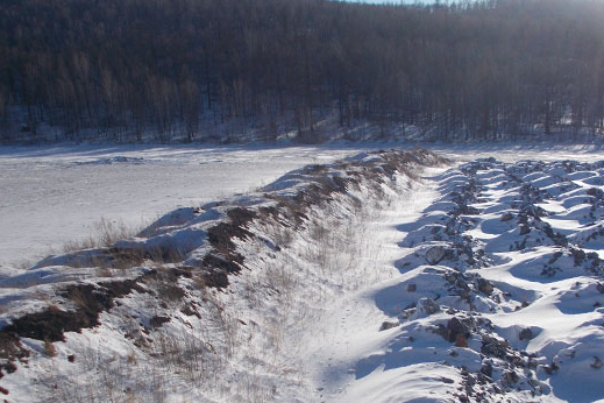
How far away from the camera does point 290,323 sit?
707 centimetres

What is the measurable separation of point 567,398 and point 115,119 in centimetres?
7696

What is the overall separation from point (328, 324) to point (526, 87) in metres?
77.5

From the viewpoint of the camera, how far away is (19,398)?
411 centimetres

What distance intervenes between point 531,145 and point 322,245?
192ft

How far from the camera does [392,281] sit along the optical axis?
8.44 metres

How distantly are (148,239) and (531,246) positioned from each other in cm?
786

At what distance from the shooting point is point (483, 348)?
5.76 meters

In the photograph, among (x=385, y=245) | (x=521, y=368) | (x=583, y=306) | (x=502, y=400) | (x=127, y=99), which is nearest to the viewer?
(x=502, y=400)

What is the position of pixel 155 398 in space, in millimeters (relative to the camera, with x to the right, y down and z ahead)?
(-1382, 1857, 4645)

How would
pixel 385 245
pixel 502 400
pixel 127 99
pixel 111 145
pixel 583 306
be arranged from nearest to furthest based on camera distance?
1. pixel 502 400
2. pixel 583 306
3. pixel 385 245
4. pixel 111 145
5. pixel 127 99

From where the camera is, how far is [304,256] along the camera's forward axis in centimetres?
959

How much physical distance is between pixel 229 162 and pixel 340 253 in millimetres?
29313

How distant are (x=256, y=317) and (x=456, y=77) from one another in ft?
250

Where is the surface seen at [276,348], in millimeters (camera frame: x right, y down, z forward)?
(-329, 1879, 6318)

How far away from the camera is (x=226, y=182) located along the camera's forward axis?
25.5m

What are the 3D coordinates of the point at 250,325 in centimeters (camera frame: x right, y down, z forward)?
(-70, 168, 671)

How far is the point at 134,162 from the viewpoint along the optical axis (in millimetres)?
38584

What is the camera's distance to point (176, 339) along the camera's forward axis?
18.7ft

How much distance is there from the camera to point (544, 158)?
154 feet

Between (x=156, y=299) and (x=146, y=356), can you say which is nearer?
(x=146, y=356)

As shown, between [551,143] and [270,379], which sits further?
[551,143]
